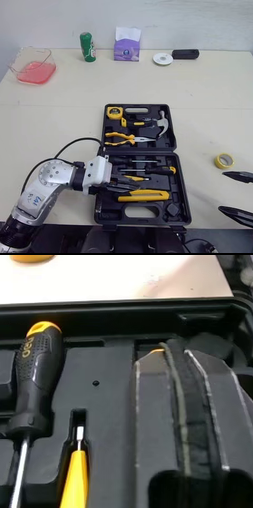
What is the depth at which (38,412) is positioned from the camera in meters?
0.18

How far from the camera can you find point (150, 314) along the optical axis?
22.8cm

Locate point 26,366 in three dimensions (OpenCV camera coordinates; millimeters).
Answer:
(-54, -8, 196)

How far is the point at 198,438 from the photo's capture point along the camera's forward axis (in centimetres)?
6.0

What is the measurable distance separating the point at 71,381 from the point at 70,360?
1.7 cm

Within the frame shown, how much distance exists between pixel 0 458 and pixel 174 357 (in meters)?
0.12

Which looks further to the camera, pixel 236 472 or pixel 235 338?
pixel 235 338

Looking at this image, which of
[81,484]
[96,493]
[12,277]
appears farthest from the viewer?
[12,277]

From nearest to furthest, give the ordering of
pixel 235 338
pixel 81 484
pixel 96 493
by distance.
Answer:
1. pixel 96 493
2. pixel 81 484
3. pixel 235 338

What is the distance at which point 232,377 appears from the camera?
0.07m

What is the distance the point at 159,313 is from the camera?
0.746 ft

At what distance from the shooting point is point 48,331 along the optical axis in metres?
0.21

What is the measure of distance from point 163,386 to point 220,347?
0.16 meters

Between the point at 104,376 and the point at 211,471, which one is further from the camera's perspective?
the point at 104,376

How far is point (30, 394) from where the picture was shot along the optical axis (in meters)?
0.18

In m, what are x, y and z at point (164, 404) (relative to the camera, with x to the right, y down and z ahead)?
(0.007, 0.004, 0.064)

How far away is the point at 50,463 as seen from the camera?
0.529 ft

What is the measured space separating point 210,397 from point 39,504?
11.7cm

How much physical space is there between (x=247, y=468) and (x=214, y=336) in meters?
0.18

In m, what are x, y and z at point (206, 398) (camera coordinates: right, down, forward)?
(0.015, 0.003, 0.065)

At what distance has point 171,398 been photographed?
0.212 ft

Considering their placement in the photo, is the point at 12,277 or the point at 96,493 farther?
the point at 12,277
